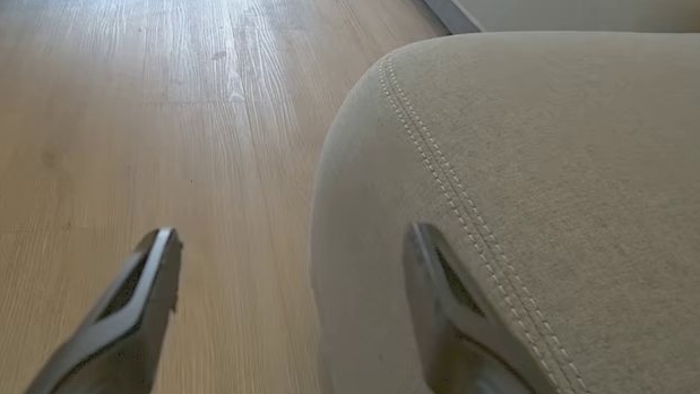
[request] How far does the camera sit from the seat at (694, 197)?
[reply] Estimated at 27.2 cm.
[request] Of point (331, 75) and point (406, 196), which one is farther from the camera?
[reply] Point (331, 75), it's more distant.
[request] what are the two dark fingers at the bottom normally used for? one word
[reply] Gripping
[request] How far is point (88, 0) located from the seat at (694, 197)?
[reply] My estimate is 122.5 cm.
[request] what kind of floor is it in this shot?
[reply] It's a light brown wood-look floor.
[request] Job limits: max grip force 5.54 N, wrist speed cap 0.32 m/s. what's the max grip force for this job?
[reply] 5.54 N
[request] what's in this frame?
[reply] A rounded beige-grey upholstered piece with double stitching sits over a wood-look floor, with two dark gripper fingers in the foreground.
